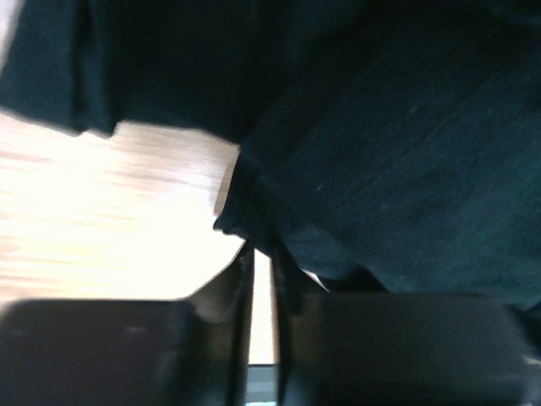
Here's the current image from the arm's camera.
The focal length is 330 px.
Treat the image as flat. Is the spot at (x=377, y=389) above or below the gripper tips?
below
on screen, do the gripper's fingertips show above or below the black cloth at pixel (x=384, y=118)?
below
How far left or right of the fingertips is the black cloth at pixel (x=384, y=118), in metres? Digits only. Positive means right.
0.042
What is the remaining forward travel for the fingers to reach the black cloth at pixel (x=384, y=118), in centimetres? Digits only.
1.3
